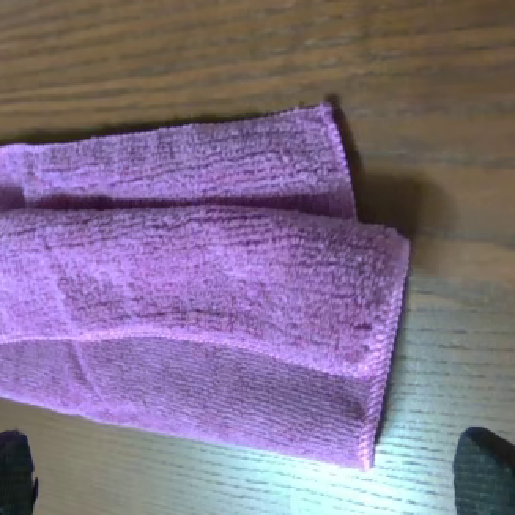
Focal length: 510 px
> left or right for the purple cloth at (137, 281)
That's left.
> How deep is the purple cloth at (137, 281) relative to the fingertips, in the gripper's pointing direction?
It's 111mm.
